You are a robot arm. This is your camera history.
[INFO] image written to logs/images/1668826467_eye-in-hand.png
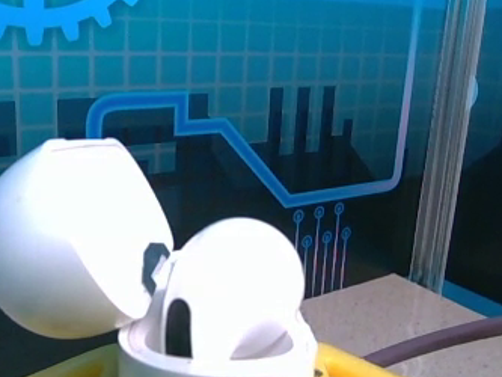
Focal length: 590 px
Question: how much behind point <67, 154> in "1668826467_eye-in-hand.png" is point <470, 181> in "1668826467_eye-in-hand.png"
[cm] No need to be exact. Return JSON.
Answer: {"result_cm": 83}

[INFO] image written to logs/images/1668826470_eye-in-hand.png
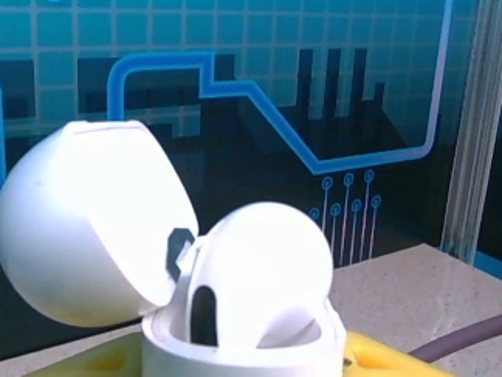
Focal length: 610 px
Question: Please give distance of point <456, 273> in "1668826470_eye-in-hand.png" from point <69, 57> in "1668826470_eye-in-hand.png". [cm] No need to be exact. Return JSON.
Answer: {"result_cm": 58}

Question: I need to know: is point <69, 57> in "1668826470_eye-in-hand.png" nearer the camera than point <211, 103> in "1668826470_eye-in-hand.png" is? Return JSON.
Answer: {"result": true}

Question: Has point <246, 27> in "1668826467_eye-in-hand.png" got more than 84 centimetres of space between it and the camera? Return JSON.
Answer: {"result": false}

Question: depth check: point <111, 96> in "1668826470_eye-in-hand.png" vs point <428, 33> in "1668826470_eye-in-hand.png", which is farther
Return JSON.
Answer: {"result": "point <428, 33> in \"1668826470_eye-in-hand.png\""}

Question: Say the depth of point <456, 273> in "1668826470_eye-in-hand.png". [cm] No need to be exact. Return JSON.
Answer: {"result_cm": 84}

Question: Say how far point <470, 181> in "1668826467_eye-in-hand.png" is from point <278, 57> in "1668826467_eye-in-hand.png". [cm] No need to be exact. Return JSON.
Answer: {"result_cm": 38}

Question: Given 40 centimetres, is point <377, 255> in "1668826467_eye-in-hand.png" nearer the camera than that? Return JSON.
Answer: {"result": false}

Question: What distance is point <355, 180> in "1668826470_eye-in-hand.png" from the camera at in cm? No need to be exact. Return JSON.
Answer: {"result_cm": 81}

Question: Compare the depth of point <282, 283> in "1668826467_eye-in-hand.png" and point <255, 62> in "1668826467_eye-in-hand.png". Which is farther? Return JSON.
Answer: {"result": "point <255, 62> in \"1668826467_eye-in-hand.png\""}

